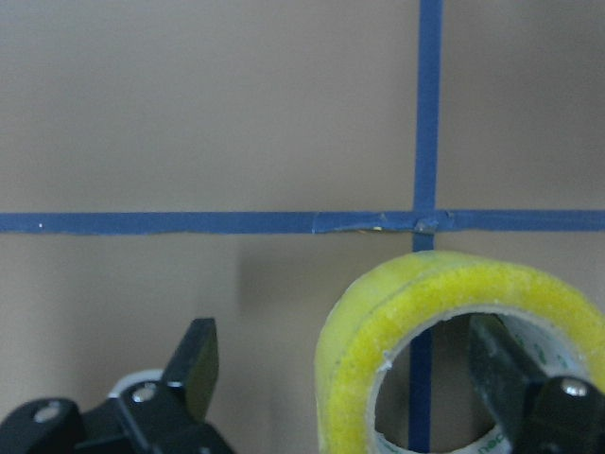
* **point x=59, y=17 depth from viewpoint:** 0.19 metres
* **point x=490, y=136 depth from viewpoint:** 0.20 metres
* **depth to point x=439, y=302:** 0.15 metres
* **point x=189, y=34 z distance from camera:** 0.19 metres
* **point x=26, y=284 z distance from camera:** 0.19 metres
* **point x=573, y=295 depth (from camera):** 0.16 metres
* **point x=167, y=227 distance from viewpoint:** 0.19 metres
